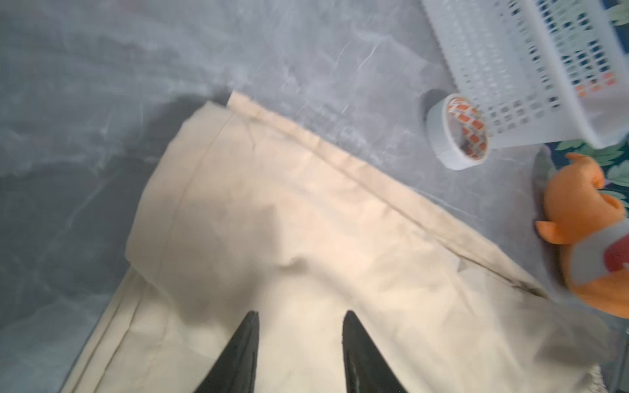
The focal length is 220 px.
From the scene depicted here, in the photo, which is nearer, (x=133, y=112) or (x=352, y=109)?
(x=133, y=112)

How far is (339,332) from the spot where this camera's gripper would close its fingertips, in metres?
0.08

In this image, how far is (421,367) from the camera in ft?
0.63

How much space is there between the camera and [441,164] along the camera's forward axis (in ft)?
0.93

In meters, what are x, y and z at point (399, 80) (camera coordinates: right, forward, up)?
(0.127, 0.283, 0.143)

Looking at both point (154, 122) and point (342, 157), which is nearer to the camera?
point (154, 122)

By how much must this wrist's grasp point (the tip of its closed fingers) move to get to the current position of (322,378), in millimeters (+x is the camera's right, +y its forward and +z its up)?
(16, 61, -68)

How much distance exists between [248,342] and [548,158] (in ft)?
1.95

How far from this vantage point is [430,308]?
20.6 centimetres

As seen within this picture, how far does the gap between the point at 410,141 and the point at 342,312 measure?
20.7cm

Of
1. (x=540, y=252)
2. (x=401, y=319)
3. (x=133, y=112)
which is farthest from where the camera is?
(x=540, y=252)

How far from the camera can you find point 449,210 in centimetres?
27.2

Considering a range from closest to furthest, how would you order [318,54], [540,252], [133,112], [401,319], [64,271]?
1. [64,271]
2. [133,112]
3. [401,319]
4. [318,54]
5. [540,252]

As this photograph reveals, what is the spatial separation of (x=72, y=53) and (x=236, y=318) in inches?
8.04

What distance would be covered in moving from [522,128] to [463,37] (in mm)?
135

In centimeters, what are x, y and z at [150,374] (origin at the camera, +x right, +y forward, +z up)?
(-9.4, 13.6, -10.2)

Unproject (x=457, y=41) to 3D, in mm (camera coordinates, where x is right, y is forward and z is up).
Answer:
(215, 302, 203)

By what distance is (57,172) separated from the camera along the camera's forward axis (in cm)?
13.8

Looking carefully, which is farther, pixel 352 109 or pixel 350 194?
pixel 352 109

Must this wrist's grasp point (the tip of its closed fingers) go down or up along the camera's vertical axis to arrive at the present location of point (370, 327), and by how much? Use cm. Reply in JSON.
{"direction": "down", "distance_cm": 4.5}

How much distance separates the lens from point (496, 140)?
29.9cm

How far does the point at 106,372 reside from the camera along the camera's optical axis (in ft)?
0.42

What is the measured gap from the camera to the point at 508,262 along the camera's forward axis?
24.4cm

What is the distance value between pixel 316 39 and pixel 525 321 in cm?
35.8

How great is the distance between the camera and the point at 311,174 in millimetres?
183

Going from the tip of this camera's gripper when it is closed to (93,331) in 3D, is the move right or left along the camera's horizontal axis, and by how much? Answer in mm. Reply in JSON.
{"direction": "left", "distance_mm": 123}

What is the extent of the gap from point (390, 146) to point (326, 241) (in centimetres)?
14.6
